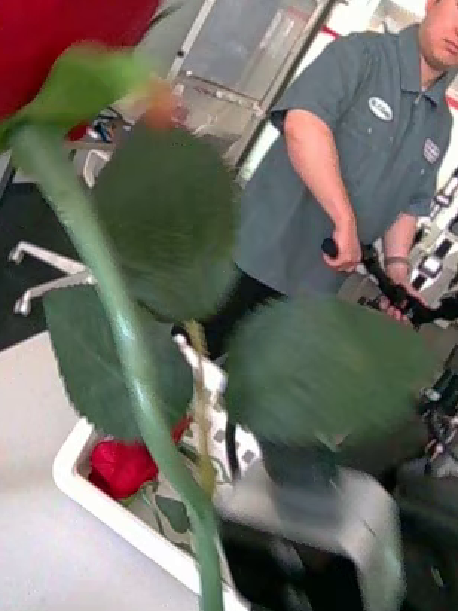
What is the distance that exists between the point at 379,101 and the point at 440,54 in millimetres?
152

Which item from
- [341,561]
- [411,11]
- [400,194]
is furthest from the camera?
[411,11]

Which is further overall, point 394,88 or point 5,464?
point 394,88

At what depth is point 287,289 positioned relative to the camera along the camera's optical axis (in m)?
1.452

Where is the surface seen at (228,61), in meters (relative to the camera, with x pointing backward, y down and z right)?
(-3.898, -1.654, -0.006)

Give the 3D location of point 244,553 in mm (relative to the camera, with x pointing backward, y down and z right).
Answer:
(-146, 62, 4)

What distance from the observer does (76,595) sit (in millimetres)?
556

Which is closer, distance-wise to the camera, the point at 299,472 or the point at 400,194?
the point at 299,472

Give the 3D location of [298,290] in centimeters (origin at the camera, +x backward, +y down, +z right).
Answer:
(-146.5, -3.8, 17.2)

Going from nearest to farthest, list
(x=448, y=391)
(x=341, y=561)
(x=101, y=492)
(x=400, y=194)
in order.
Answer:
(x=341, y=561) → (x=101, y=492) → (x=448, y=391) → (x=400, y=194)

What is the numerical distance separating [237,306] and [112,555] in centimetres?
88.5

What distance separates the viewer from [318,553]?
13.4 cm

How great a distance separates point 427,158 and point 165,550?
3.600ft

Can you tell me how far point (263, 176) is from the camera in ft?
4.532

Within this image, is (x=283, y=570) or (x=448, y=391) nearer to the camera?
(x=283, y=570)

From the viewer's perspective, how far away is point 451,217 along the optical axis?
427.4 centimetres

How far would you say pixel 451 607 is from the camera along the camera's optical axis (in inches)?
7.67

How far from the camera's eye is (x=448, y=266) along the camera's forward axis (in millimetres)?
4396

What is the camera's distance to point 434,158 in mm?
1380

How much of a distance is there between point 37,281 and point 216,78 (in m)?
2.115

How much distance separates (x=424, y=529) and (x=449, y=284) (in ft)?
14.680

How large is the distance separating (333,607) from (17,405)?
0.659 m

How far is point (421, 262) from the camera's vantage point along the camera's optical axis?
4462 millimetres
